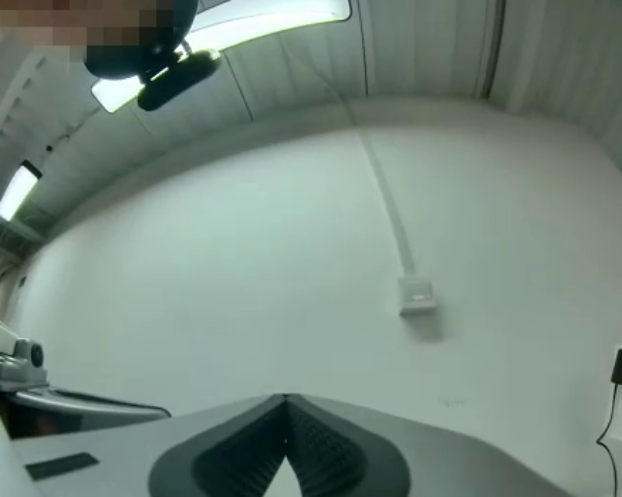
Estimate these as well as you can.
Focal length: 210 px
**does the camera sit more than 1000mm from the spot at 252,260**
no

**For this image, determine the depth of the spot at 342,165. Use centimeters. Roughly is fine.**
About 87cm.

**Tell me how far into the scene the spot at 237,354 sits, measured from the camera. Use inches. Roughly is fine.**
The depth is 20in.

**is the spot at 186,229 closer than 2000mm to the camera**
yes

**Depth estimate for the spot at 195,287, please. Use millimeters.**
It's about 661mm away.

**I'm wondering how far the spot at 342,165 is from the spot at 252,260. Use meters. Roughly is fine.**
Looks like 0.53m.

